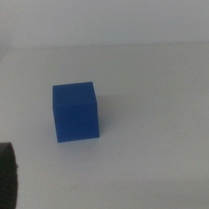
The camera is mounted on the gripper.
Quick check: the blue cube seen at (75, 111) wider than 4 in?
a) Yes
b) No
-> b) No
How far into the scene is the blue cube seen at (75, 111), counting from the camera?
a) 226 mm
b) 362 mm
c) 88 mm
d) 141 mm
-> b) 362 mm
